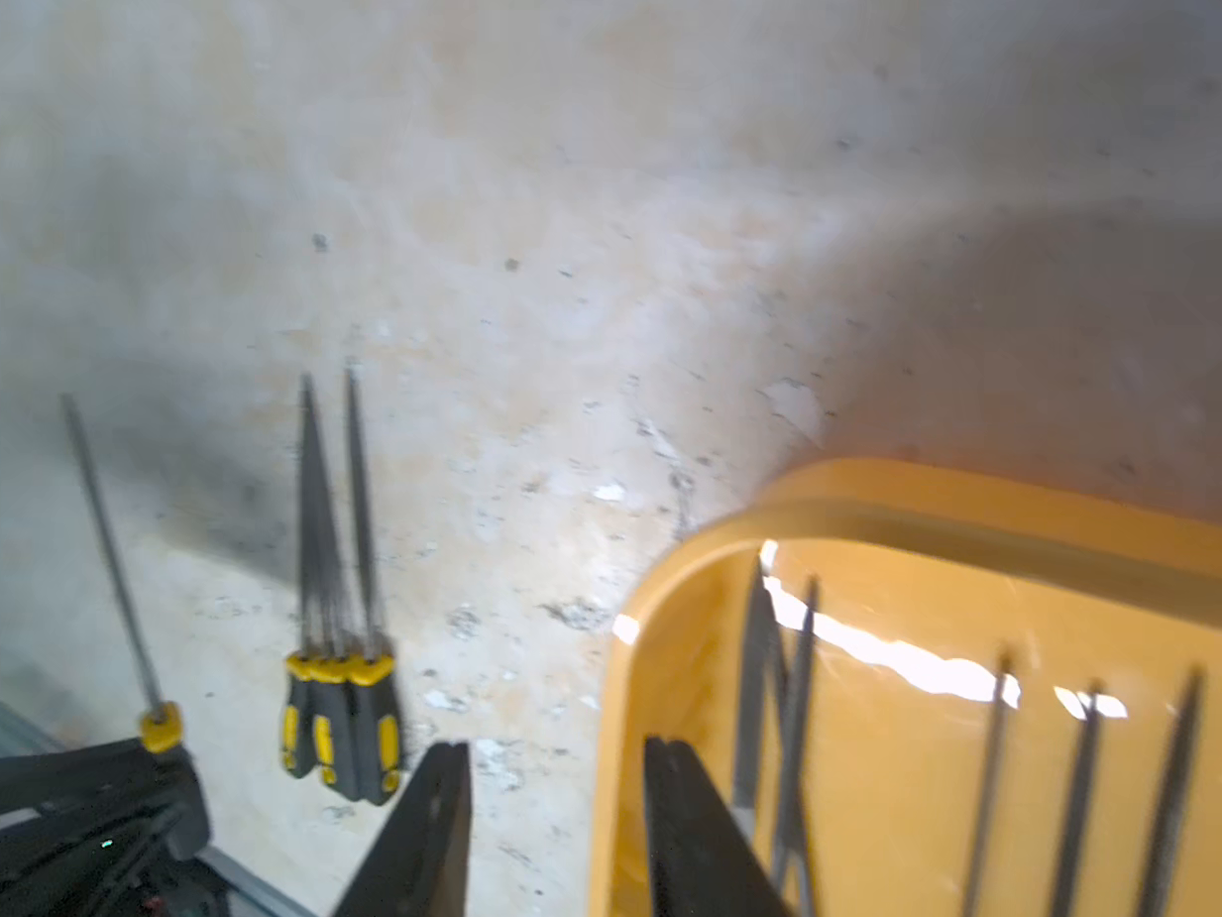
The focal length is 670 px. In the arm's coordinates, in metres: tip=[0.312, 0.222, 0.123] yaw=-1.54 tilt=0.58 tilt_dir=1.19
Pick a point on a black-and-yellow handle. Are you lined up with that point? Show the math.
Black-and-yellow handle: at (293, 734)
Where the gripper would land: (663, 617)
Error right in the picture ≈ -0.190 m
Error up in the picture ≈ -0.141 m
Picture right, in the arm's axes = (cos(yaw), sin(yaw)) = (cos(-1.54), sin(-1.54)) = (0.031, -1.000)
Picture up, in the arm's axes = (-sin(yaw), cos(yaw)) = (1.000, 0.031)
Move = error right × picture right + error up × picture up = -0.190 × (0.031, -1.000) + (-0.141) × (1.000, 0.031) = (-0.147, 0.186) m
Target = tip + move = (0.312, 0.222) + (-0.147, 0.186) = (0.165, 0.408) m
Distance to move = √((-0.147)² + 0.186²) = 0.237 m
Lined up (within 0.02 m)? 0.237 ≥ 0.02, so no
